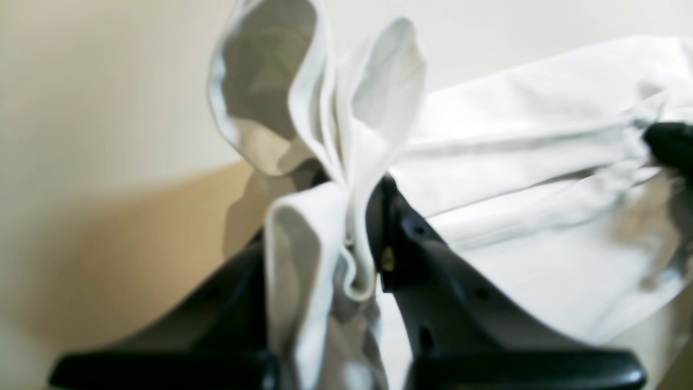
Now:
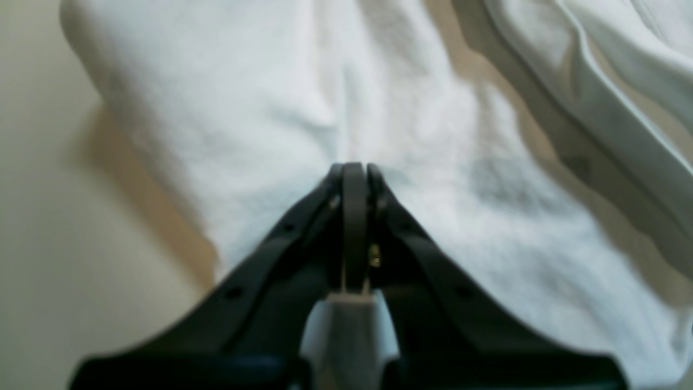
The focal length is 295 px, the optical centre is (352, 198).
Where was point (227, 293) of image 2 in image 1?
on the gripper
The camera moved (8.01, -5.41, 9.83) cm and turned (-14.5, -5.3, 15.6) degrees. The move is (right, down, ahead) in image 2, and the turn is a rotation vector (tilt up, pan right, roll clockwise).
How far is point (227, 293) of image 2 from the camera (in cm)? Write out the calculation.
Match in image 1: it moves with the camera, so can't triangulate
Depth by eye ~ 6.4 cm
